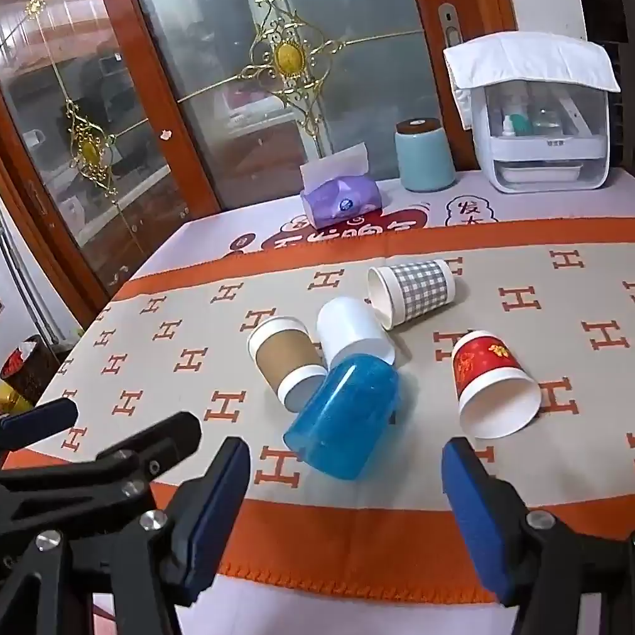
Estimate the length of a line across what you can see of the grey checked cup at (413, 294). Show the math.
True size ~ 6.3 cm
Edge pixels: (400, 263), (423, 315)
Apparent size = sqrt((423 - 400)**2 + (315 - 263)**2) = 57 px
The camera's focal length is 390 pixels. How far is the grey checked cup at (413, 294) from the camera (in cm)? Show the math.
Depth = focal length * true size / apparent size = 390 * 6.3 / 57 = 43.1 cm
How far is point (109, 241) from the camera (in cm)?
130.4
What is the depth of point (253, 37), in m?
0.632
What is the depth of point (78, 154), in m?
0.880
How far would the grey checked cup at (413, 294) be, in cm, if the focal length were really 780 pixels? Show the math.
Depth = focal length * true size / apparent size = 780 * 6.3 / 57 = 86.2 cm
